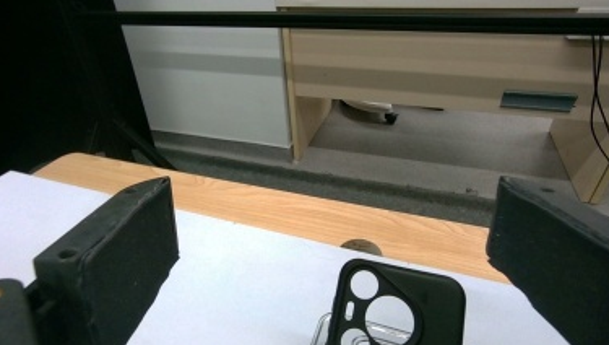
### I need to know: is the phone case @ (397,319) over 37 centimetres from the camera?
no

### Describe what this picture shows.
Two dark gripper fingers reach over a wood-edged table covered with a white sheet, where a black phone case with camera cutouts sits near a clear plastic item, with office furniture and a grey floor behind.

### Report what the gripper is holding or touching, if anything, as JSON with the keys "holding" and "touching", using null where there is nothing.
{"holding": null, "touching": null}

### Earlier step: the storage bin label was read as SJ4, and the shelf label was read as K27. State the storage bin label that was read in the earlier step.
The storage bin label was read as SJ4.

### Which is closer to the camera if you compare the spot at (95,173) and the spot at (513,217)?
the spot at (513,217)

### how far between the phone case @ (397,319) and the spot at (531,280)
Round it.
about 15 centimetres

